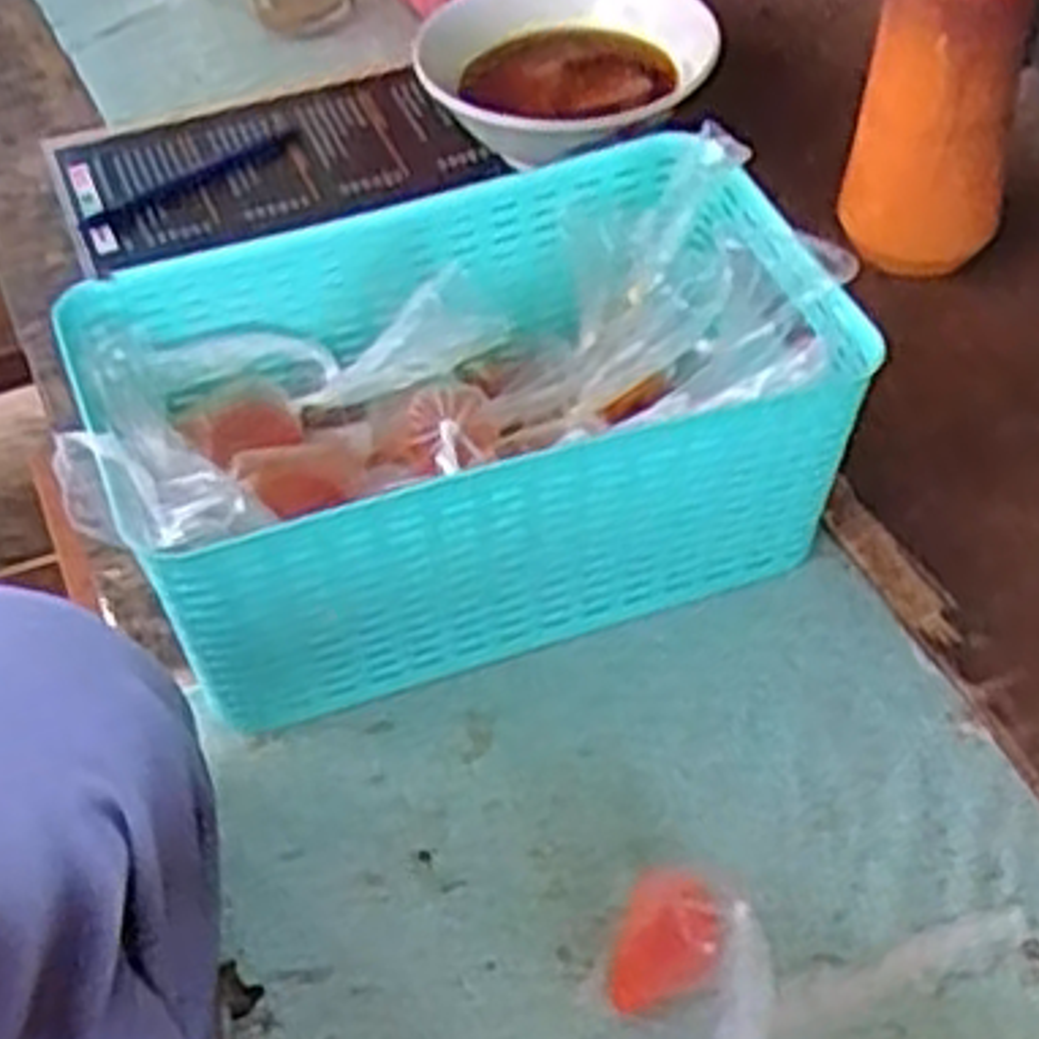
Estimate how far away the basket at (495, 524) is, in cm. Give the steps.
Edge pixels: (113, 530), (856, 305)
Actual size ≈ 31.4 cm
Apparent size = sqrt((856 - 113)^2 + (530 - 305)^2) = 776 px
Focal length ≈ 1520 px
Depth = focal length * actual size / apparent size = 1520 * 31.4 / 776 = 61.5 cm
